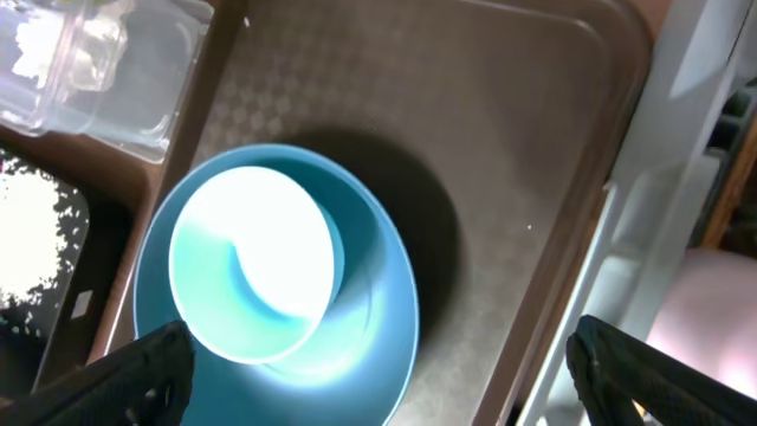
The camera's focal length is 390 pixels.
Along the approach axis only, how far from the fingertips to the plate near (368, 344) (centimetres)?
12.5 cm
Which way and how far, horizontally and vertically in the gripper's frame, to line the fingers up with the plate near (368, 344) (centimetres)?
0.5 cm left, 11.7 cm down
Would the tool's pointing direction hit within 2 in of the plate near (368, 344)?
no
